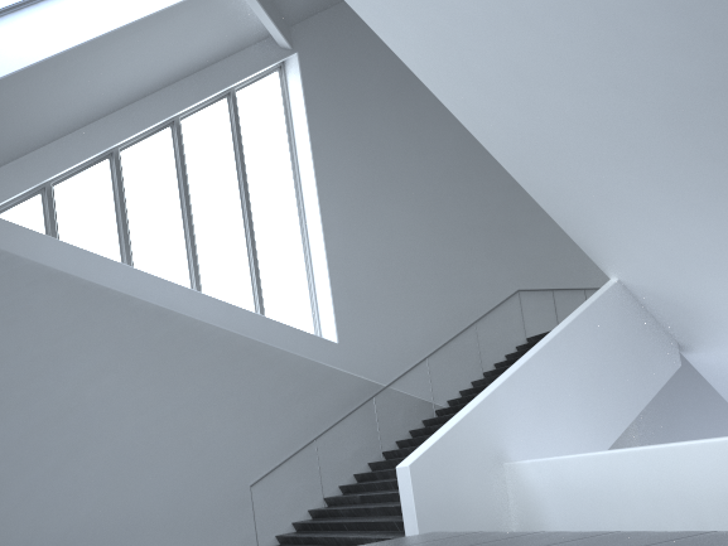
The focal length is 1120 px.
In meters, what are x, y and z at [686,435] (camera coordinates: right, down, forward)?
(7.31, 3.68, 24.73)

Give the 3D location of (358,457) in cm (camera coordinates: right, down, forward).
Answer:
(-9, 352, 2134)

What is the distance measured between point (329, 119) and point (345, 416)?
19.7 ft

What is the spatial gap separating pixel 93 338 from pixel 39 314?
0.95 metres

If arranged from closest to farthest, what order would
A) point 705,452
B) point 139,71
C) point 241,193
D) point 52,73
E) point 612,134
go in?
point 705,452
point 612,134
point 52,73
point 139,71
point 241,193

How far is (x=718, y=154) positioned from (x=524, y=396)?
4.72 metres

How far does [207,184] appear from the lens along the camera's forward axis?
21.4 m

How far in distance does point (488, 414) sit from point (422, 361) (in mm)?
7939

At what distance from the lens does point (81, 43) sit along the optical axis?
17688 mm

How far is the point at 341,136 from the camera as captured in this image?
2280 centimetres

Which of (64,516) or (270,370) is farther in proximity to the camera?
(270,370)

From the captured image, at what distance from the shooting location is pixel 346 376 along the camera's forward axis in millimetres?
21562

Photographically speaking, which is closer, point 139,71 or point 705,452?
point 705,452

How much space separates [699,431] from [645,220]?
10654mm

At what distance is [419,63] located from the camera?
1522 centimetres

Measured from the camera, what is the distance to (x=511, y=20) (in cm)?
1261

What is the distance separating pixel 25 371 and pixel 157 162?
4852 mm

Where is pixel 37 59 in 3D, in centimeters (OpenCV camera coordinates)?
(-481, -314, 1721)

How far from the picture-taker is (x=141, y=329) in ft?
63.1

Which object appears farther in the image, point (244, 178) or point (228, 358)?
point (244, 178)

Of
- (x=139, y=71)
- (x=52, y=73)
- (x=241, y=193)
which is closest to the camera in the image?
(x=52, y=73)

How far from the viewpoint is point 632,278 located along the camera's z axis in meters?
17.5

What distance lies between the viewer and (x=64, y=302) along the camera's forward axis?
60.8 feet
